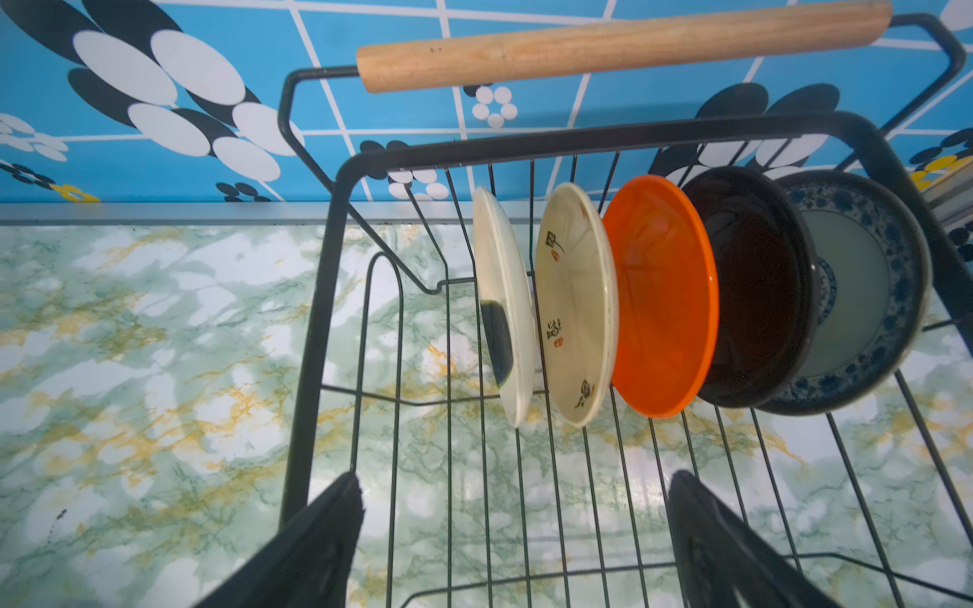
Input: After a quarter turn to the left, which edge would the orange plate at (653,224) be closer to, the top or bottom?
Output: top
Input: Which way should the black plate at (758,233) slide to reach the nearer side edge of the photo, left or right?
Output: right
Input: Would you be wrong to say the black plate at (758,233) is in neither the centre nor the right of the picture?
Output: yes
